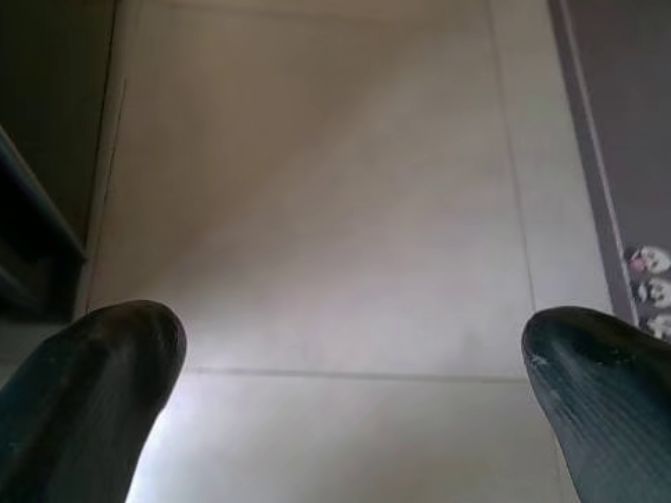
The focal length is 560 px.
[INFO] range the spot at (x=277, y=482) to the spot at (x=553, y=318) (cm): 60.0
[INFO] farther from viewpoint the spot at (x=443, y=97) vs the spot at (x=277, y=482): spot at (x=443, y=97)
[INFO] the spot at (x=221, y=85) / the spot at (x=613, y=370) distance (cm): 83.8
[INFO] camera-to-spot at (x=553, y=318) distance (cm): 9.4
[INFO] farther from viewpoint the spot at (x=342, y=334) vs the spot at (x=207, y=42): spot at (x=207, y=42)
[INFO] lens-to-spot at (x=221, y=85) distance (cm): 84.4
[INFO] the spot at (x=613, y=370) camera depth (cm): 7.6
